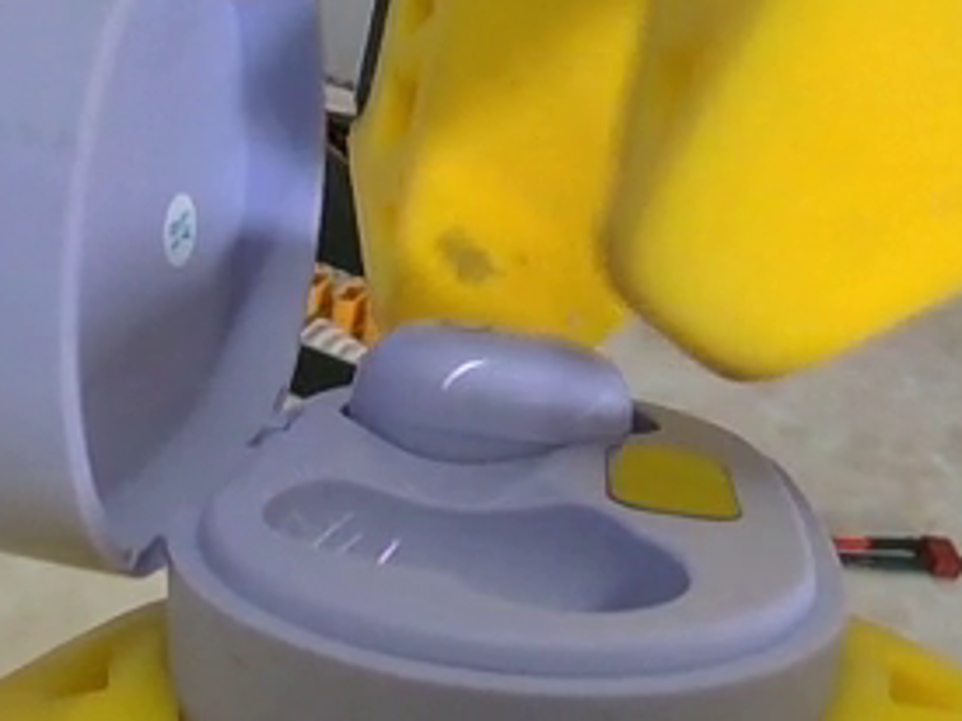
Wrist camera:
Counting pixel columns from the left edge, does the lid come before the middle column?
yes
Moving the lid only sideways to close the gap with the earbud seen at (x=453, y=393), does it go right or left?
right
